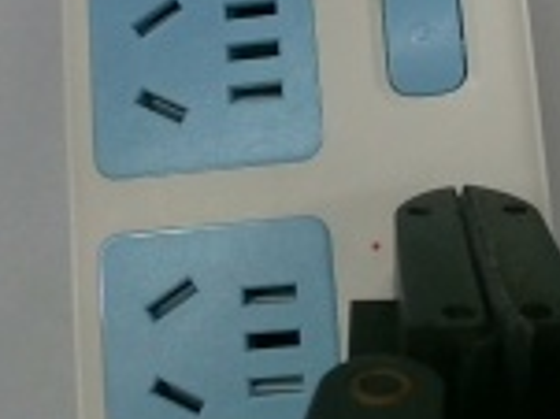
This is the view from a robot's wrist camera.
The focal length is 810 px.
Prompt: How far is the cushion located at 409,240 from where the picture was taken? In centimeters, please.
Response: Cushion not visible

Prompt: Locate the power strip with one point.
Response: 298,153

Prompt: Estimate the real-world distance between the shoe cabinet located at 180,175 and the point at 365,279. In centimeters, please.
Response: Not in this picture

Prompt: How far is the point at 354,294 from me, looking through this camera? In centimeters, please.
Response: 11.3

Prompt: Compare the point at 365,372 with the point at 302,131: which one is closer to the camera?
Response: point at 365,372

Prompt: How far into the scene is the small blue rocker switch, counting from the camera? In centimeters, please.
Response: 11.5

